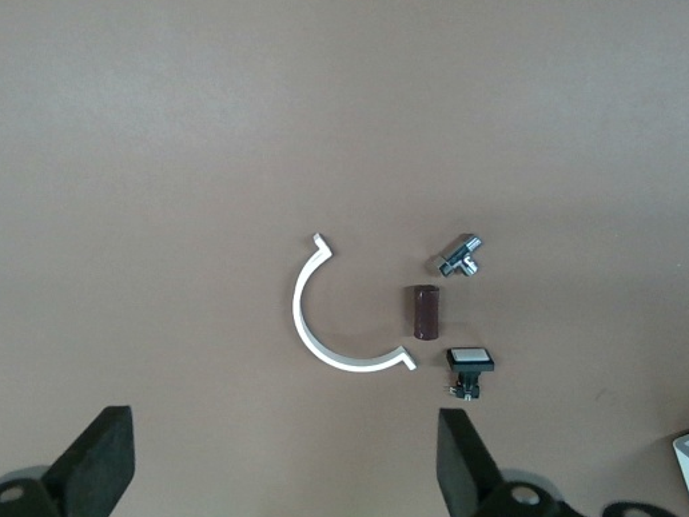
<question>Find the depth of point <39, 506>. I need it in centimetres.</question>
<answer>9.9 cm.</answer>
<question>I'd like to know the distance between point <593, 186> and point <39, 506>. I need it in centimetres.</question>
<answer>64.0 cm.</answer>
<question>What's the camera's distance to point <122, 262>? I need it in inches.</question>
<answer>24.3 in.</answer>
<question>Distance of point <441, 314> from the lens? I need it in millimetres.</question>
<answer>645 mm.</answer>
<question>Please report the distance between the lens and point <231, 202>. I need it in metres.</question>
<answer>0.606 m.</answer>
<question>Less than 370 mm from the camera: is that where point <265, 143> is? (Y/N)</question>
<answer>N.</answer>
